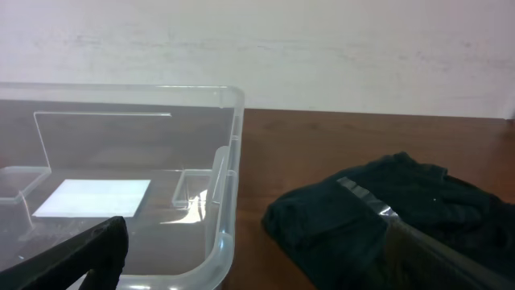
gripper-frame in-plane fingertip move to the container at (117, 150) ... left 20.1 cm and down 9.3 cm
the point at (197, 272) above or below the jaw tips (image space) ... below
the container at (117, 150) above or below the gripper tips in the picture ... above
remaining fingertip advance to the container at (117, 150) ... 26.4 cm
